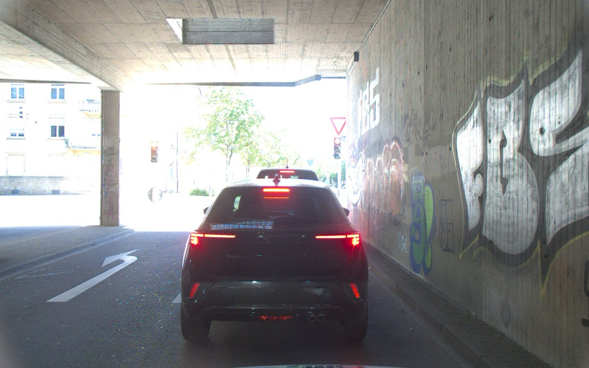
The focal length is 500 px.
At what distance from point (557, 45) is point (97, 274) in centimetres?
710

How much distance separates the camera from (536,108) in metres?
4.33

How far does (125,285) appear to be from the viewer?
24.0 ft

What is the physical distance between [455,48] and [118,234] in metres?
10.3

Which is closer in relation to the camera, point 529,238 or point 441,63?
point 529,238

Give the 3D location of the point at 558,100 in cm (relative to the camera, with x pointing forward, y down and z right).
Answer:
(396, -61, 207)

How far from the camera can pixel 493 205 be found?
510 centimetres

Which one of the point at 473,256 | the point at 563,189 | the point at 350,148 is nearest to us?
the point at 563,189

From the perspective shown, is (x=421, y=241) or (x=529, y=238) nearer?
(x=529, y=238)

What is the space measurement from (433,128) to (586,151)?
3595 mm

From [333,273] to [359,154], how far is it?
958 centimetres

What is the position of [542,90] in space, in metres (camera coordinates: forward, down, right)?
(4.22, -0.73, 2.07)

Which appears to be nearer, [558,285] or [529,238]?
[558,285]

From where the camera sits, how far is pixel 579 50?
369cm

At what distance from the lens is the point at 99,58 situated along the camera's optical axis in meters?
13.5

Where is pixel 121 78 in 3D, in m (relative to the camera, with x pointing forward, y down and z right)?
(15.38, -3.05, -5.52)

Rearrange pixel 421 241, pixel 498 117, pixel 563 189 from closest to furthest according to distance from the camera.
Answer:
pixel 563 189 < pixel 498 117 < pixel 421 241

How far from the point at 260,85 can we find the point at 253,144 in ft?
144

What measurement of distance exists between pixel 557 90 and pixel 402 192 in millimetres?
5029

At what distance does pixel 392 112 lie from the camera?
9.70 m

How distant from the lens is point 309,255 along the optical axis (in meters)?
4.33

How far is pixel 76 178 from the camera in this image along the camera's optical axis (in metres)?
46.9

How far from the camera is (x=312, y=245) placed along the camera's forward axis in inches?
171
